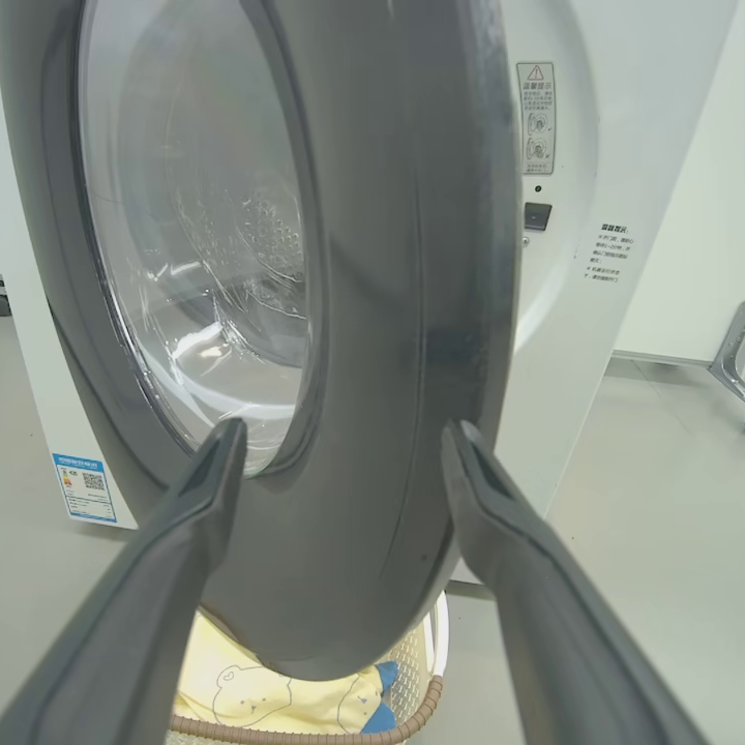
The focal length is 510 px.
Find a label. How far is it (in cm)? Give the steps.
Pixel: (534, 70)
Opposite edges: (534, 62), (541, 174)
Size in pixels = sqrt((541 - 534)^2 + (174 - 62)^2) = 112 px
Actual size ≈ 8.0 cm
Distance = focal length * actual size / size in pixels = 510 * 8.0 / 112 = 36.4 cm
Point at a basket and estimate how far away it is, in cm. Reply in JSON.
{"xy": [419, 653], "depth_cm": 45.3}
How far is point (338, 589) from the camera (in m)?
0.186
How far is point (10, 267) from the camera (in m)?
0.483
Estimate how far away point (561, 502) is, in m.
0.803
